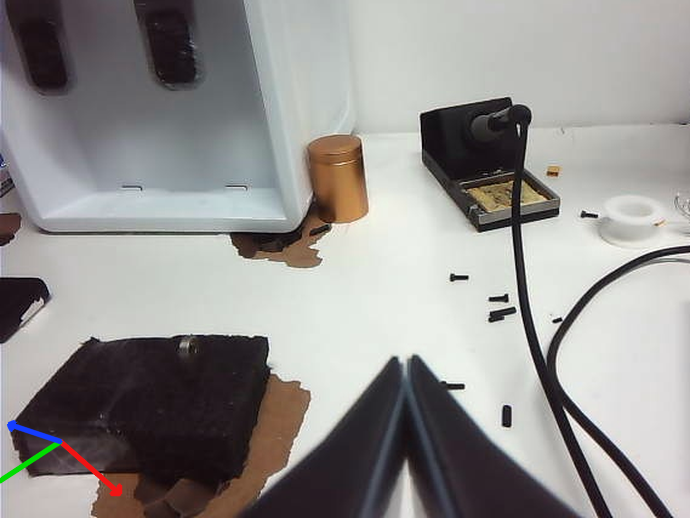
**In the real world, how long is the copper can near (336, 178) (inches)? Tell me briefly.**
About 3.0 inches, I think.

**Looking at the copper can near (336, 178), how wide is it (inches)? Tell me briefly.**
Around 1.8 inches across.

